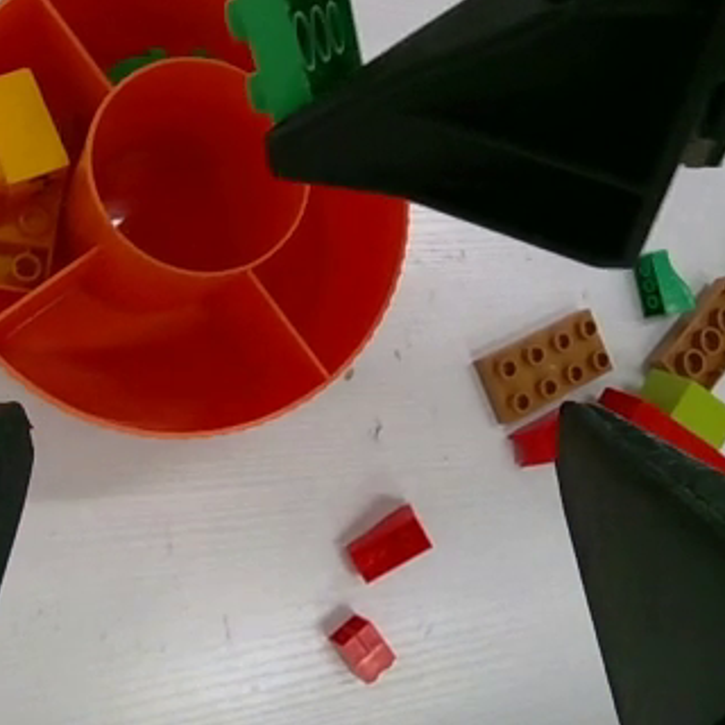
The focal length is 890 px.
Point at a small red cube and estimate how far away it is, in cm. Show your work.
Position in the image: (356, 640)
Opposite edges: (340, 627), (383, 670)
Span in the image = √((383 - 340)² + (670 - 627)²) = 61 px
Real span ≈ 2.4 cm
Distance from the camera = focal length · real span / span in the image = 890 · 2.4 / 61 = 35.0 cm
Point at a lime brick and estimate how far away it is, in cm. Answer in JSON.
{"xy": [680, 397], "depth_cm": 39.0}
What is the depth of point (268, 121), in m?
0.257
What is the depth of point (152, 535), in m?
0.343
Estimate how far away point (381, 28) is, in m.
0.402
